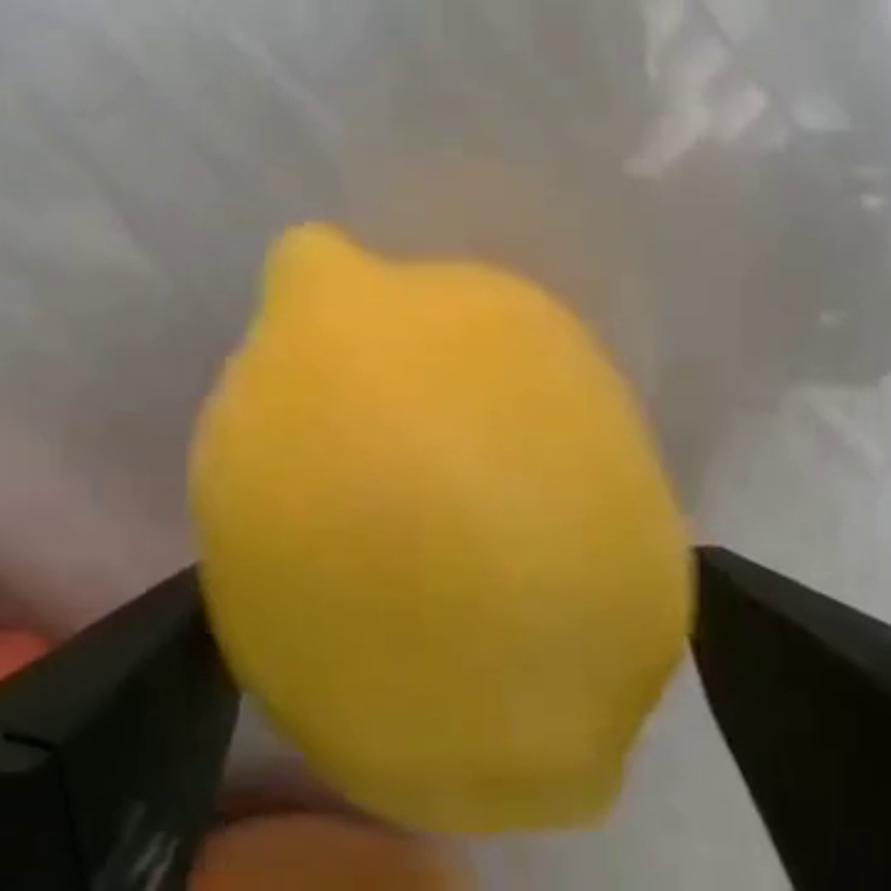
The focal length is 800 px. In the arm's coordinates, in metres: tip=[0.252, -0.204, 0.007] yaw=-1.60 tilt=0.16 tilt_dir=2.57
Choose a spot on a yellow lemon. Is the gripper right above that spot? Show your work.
Yellow lemon: at (444, 535)
Going straight down, the gripper lands at: (469, 584)
Error right in the picture ~ -0.004 m
Error up in the picture ~ 0.019 m
Picture right, in the arm's axes = (cos(yaw), sin(yaw)) = (cos(-1.60), sin(-1.60)) = (-0.029, -1.000)
Picture up, in the arm's axes = (-sin(yaw), cos(yaw)) = (1.000, -0.029)
Move = error right * picture right + error up * picture up = -0.004 * (-0.029, -1.000) + 0.019 * (1.000, -0.029) = (0.019, 0.003) m
Target = tip + move = (0.252, -0.204) + (0.019, 0.003) = (0.271, -0.201) m
Distance to move = sqrt(0.019**2 + 0.003**2) = 0.019 m
Lined up (within 0.02 m)? 0.019 < 0.02, so yes
